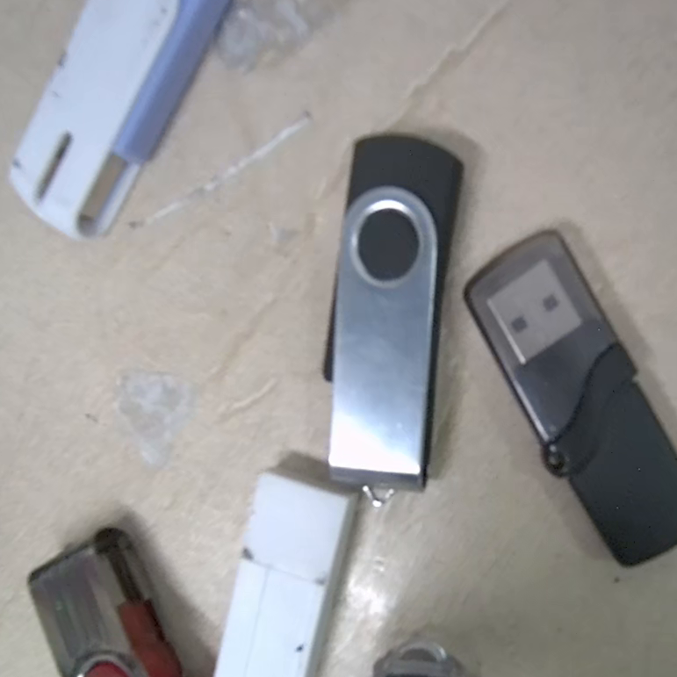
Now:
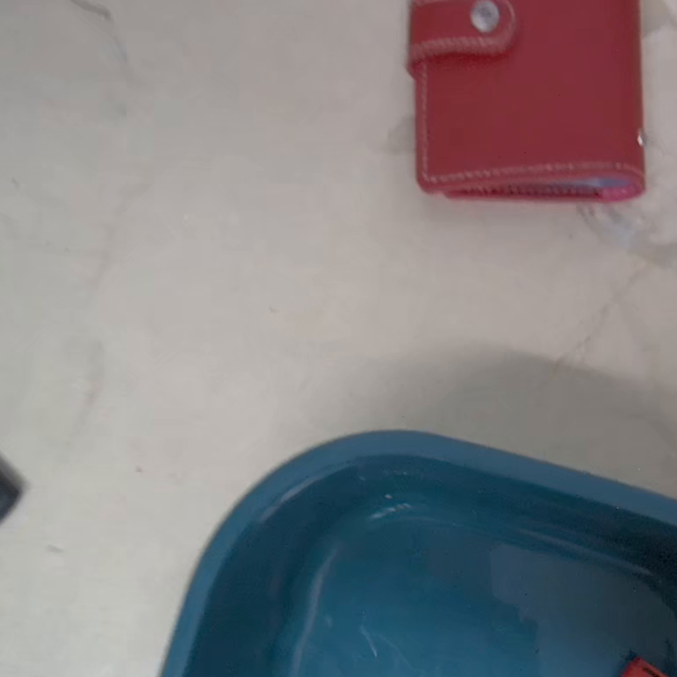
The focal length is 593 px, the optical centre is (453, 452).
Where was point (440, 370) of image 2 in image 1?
out of view
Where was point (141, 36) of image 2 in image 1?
out of view
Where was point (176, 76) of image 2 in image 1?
out of view
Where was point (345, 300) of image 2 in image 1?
out of view
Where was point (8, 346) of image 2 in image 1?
out of view
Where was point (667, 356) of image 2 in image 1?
out of view
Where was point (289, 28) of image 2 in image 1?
out of view
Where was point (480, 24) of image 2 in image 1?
out of view
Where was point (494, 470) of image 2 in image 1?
out of view
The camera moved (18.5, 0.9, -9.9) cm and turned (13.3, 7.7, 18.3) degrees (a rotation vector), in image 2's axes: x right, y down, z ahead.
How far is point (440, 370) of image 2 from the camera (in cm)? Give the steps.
Same point in image 1: out of view, so can't triangulate
Depth by eye ≈ 21.1 cm
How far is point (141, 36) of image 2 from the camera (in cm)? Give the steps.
Same point in image 1: out of view, so can't triangulate
Depth by eye ≈ 22.5 cm
